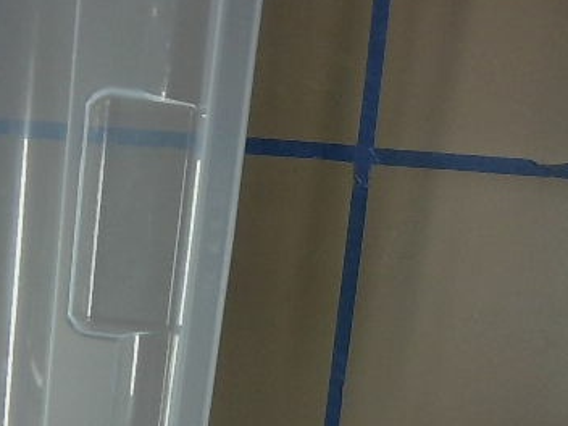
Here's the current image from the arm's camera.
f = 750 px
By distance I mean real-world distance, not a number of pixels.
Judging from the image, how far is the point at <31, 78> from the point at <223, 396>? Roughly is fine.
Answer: As the crow flies, the point at <31, 78> to the point at <223, 396> is 0.23 metres.
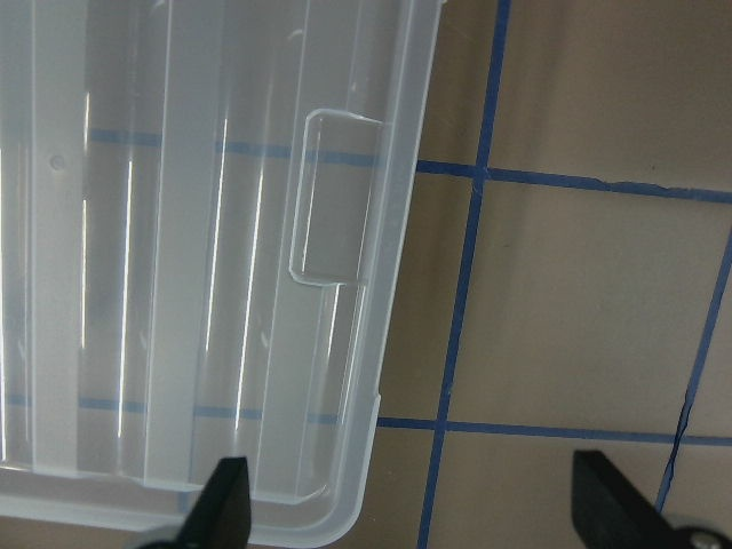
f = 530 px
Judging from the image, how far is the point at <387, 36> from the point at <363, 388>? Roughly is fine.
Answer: As the crow flies, the point at <387, 36> to the point at <363, 388> is 0.28 metres.
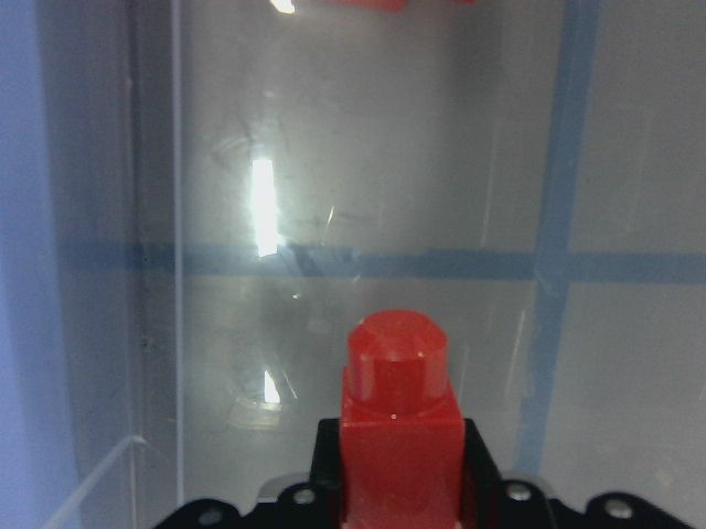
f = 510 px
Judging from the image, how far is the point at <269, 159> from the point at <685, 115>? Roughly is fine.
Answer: As the crow flies, the point at <269, 159> to the point at <685, 115> is 0.15 metres.
